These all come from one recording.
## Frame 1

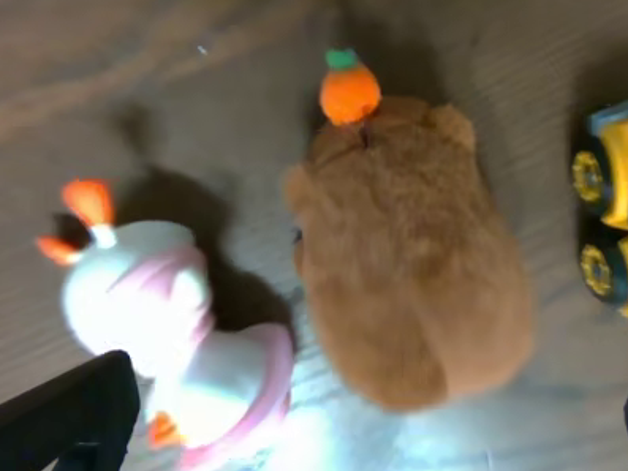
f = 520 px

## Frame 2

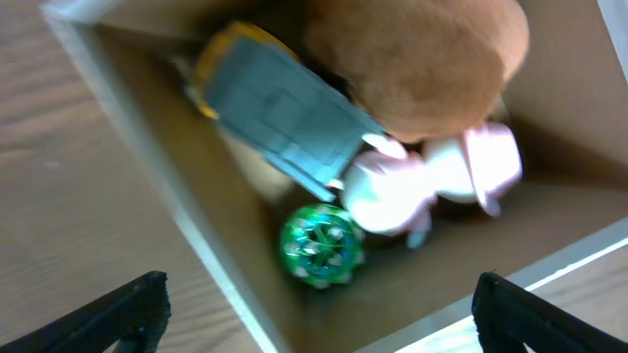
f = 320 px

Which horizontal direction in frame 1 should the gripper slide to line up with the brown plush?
right
